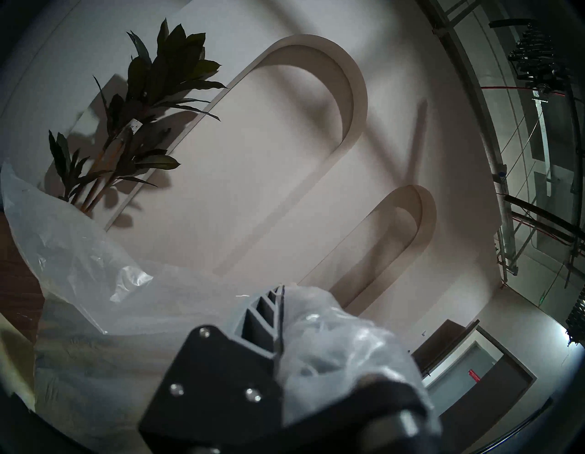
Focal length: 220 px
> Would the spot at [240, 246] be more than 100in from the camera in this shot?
no
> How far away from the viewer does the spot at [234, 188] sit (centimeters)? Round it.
154cm
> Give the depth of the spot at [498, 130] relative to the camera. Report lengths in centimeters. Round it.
320cm
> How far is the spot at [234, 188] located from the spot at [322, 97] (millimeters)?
880mm
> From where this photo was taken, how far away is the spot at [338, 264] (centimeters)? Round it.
204cm
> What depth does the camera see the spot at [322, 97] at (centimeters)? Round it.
148cm
